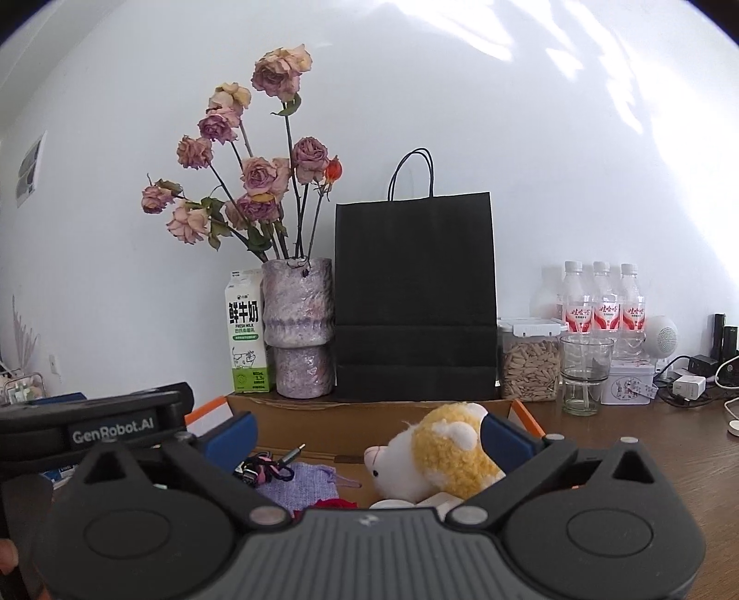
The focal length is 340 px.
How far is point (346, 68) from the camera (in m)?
0.574
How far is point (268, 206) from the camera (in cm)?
47.1
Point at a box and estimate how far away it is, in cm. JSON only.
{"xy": [245, 305], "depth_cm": 60.8}
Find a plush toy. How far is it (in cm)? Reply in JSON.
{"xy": [437, 455], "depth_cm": 22.4}
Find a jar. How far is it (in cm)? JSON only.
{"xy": [530, 342], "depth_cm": 48.5}
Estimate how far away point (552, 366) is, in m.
0.484
